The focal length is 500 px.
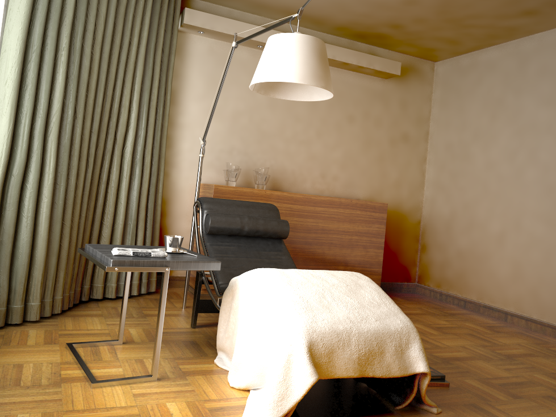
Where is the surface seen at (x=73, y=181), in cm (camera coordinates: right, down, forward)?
(-125, -17, 308)

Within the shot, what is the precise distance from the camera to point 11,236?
8.96 feet

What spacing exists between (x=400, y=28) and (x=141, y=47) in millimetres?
2296

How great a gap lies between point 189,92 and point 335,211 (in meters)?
1.62

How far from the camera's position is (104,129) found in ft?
11.0

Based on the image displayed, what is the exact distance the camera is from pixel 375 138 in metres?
5.05

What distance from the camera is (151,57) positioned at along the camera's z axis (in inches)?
145

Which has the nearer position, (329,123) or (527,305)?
(527,305)

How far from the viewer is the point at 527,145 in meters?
4.22

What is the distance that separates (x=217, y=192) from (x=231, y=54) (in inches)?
44.5

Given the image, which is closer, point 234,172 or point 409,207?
point 234,172

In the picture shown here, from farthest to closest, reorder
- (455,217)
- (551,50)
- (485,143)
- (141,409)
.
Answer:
(455,217), (485,143), (551,50), (141,409)

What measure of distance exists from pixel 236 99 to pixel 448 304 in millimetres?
2782

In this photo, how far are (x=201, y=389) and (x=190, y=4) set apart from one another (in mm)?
3223

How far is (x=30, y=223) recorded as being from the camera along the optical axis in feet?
9.19

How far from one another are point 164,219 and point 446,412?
271cm

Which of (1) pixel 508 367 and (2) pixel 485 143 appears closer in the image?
(1) pixel 508 367

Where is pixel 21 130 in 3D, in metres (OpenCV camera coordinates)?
(-1.38, -0.42, 2.69)

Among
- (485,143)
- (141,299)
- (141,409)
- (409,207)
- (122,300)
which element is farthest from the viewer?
(409,207)

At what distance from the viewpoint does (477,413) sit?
228 centimetres

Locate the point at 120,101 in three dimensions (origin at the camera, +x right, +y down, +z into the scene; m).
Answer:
(-1.11, -0.76, 3.50)

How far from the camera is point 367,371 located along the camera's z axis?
2.03 meters

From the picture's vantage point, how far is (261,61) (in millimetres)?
2526
